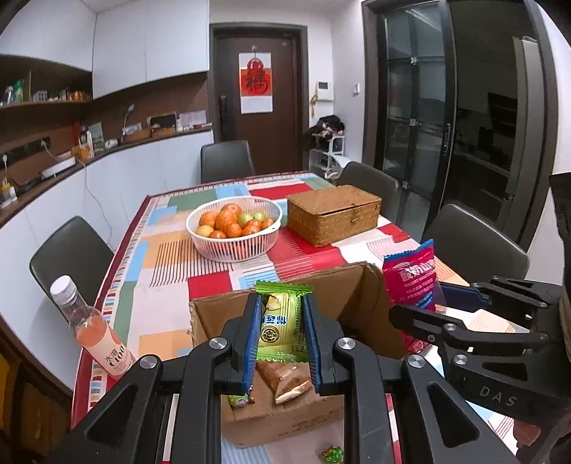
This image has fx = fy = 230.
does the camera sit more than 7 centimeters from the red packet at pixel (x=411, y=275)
Yes.
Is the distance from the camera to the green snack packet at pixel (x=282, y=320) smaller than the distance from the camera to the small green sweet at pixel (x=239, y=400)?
Yes.
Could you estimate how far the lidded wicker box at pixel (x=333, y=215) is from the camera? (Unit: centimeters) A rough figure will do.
Roughly 58 centimeters.
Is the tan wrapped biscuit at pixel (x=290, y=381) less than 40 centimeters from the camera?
Yes.
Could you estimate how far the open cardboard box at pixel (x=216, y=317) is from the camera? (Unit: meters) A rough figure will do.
Roughly 0.26 meters.
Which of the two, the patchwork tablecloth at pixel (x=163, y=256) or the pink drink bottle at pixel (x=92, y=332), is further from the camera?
The patchwork tablecloth.
